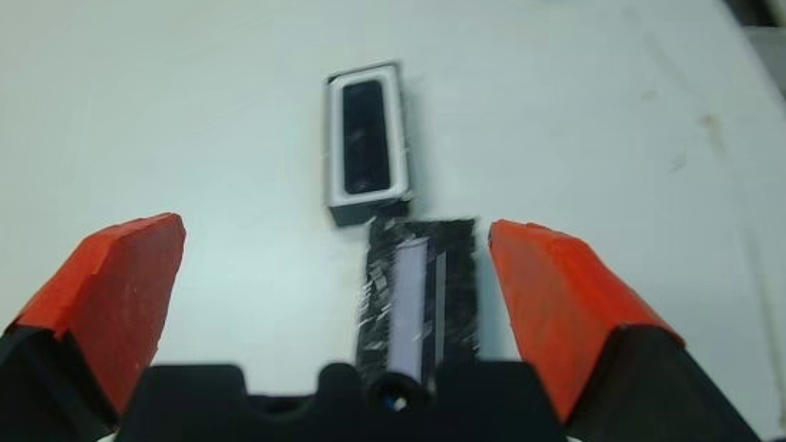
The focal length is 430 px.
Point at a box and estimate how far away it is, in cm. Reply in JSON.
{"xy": [333, 145], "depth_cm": 24.9}
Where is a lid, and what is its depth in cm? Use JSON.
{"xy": [415, 297], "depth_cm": 20.3}
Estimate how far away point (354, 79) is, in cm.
26.5
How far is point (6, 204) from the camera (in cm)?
32.8
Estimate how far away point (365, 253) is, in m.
0.241
